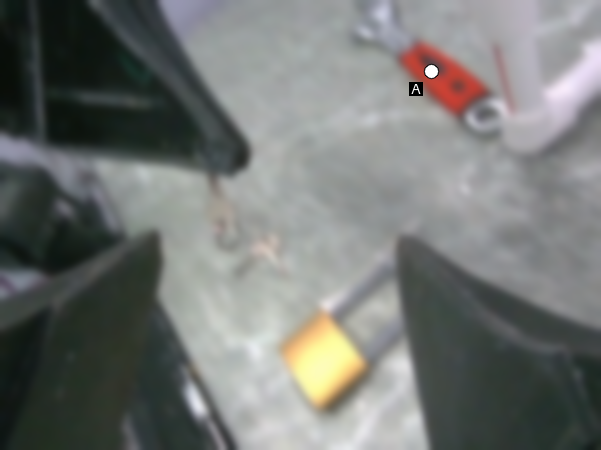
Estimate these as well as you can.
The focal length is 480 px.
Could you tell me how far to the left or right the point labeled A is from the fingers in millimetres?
128 to the right

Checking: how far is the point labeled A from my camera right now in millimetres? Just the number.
433

